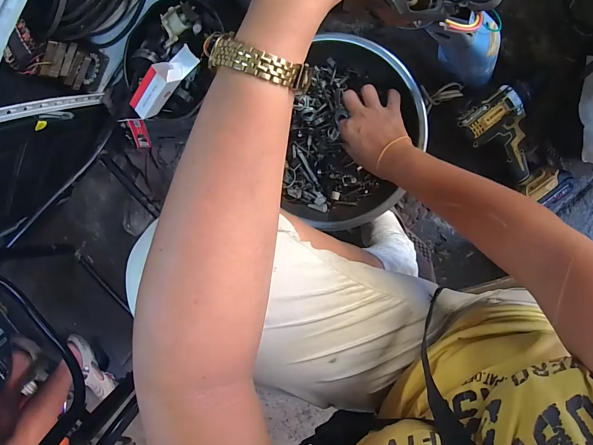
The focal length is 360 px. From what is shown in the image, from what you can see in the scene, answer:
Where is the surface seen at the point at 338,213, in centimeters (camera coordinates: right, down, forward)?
(6.9, -1.4, 58.4)

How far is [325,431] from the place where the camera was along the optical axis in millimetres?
412

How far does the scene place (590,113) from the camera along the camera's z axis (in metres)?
0.401

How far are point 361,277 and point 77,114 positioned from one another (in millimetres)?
660

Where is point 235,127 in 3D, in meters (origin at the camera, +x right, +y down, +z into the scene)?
(-0.029, -0.044, 0.163)

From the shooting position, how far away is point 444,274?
0.652 meters

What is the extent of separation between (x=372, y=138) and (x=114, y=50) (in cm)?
54.9

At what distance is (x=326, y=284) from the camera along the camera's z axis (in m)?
0.282

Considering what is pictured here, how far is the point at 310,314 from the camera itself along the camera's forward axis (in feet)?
0.894

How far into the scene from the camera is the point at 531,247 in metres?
0.253

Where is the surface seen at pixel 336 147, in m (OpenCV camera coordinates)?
(0.059, -0.111, 0.521)

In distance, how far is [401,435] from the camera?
207 millimetres

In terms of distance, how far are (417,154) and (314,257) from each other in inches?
7.65

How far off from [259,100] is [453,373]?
10.82 inches

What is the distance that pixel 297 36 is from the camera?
0.524 ft

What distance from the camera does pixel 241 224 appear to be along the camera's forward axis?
177mm

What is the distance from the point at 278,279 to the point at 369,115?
277mm
